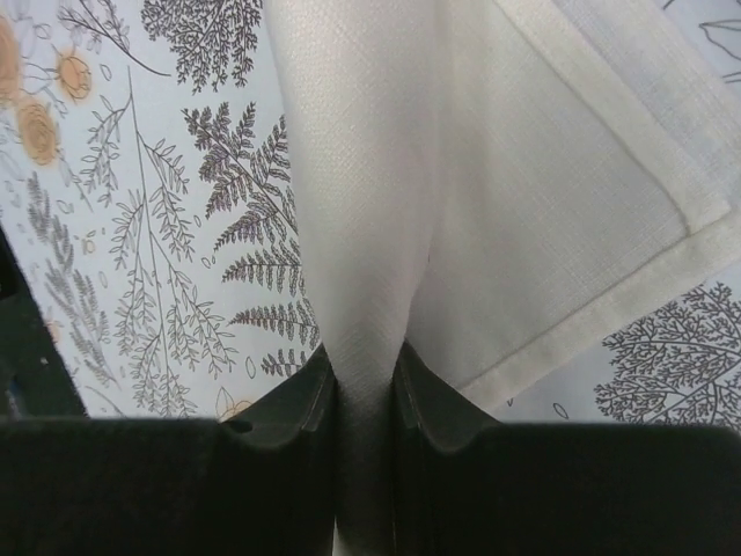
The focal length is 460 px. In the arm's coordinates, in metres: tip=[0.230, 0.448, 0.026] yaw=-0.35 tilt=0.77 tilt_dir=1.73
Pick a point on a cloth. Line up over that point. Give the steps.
Cloth: pixel (538, 150)
Going straight down, the gripper lands at: (377, 334)
Error right in the image ≈ 0.049 m
Error up in the image ≈ 0.059 m
Image right, in the arm's axes = (cos(yaw), sin(yaw)) = (cos(-0.35), sin(-0.35)) = (0.939, -0.343)
Image up, in the arm's axes = (-sin(yaw), cos(yaw)) = (0.343, 0.939)
Move = error right × image right + error up × image up = 0.049 × (0.939, -0.343) + 0.059 × (0.343, 0.939) = (0.066, 0.039) m
Goal = tip + move = (0.230, 0.448) + (0.066, 0.039) = (0.296, 0.487) m
Distance to move = √(0.066² + 0.039²) = 0.077 m
Lined up to begin with (within 0.02 m)? 0.077 ≥ 0.02, so no
